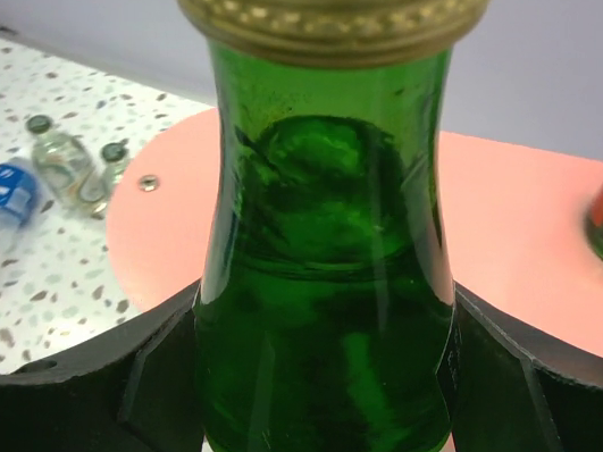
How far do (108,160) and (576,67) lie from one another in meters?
0.585

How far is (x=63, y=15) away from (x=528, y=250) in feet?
2.914

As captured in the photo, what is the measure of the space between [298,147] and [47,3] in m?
0.951

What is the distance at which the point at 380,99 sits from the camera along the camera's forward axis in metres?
0.067

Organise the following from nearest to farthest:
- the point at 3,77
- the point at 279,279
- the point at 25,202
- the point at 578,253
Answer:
the point at 279,279 < the point at 578,253 < the point at 25,202 < the point at 3,77

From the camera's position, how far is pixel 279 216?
3.09 inches

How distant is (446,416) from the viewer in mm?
106

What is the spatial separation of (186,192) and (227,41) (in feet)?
0.707

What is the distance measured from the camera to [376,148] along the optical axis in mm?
72

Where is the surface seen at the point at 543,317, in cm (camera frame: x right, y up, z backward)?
(13.2, -5.0, -23.3)

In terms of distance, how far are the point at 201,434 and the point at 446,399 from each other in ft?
0.211

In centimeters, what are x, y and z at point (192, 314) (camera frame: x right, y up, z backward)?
(-2.7, -2.2, -11.3)

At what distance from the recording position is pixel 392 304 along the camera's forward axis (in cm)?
8.6

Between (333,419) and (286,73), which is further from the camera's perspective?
(333,419)

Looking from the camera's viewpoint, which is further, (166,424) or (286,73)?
(166,424)

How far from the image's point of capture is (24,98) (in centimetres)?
80.4

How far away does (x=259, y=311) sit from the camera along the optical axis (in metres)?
0.087

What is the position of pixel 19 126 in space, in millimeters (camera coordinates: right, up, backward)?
(-467, 165, -769)

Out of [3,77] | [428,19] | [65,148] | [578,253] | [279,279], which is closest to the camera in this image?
[428,19]

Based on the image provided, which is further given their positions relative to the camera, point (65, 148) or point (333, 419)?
point (65, 148)

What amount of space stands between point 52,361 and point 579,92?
66.6 cm

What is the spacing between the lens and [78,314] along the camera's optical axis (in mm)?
602

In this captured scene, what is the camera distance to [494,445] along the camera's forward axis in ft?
0.282
